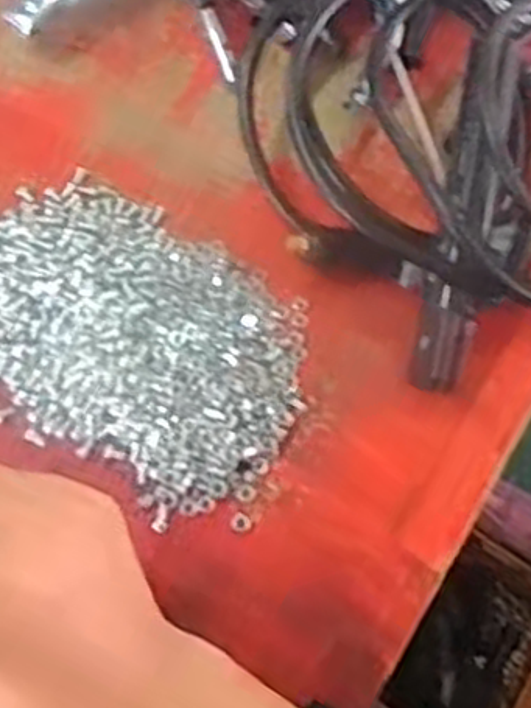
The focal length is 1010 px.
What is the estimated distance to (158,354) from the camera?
525 mm

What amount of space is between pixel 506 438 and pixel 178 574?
0.182 m

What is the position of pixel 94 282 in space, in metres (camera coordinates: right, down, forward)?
(-0.091, -0.038, 0.538)

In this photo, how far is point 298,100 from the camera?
531 millimetres

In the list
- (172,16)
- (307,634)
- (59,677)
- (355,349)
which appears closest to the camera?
(59,677)

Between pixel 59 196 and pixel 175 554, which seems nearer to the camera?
pixel 175 554

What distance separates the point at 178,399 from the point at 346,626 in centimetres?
13.6

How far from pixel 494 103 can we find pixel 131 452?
26.2 cm

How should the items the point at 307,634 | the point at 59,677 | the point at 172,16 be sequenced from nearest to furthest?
the point at 59,677 → the point at 307,634 → the point at 172,16

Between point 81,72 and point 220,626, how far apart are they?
1.074ft

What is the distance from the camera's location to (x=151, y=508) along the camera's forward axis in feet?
1.676

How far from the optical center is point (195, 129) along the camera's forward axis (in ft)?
1.933

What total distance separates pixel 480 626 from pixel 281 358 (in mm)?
354

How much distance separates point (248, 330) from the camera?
21.28 inches

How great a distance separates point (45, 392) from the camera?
52.3 cm

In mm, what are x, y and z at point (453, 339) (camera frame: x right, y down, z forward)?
(95, -8, 516)

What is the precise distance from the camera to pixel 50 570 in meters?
0.328

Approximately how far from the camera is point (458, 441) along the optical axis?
539 mm

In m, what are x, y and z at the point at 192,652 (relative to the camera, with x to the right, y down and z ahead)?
(-0.026, 0.106, 0.381)

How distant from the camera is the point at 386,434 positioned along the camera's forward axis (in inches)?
21.28

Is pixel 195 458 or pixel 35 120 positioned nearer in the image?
pixel 195 458

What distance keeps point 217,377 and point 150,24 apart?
0.784ft

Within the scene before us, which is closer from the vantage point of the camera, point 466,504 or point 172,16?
point 466,504
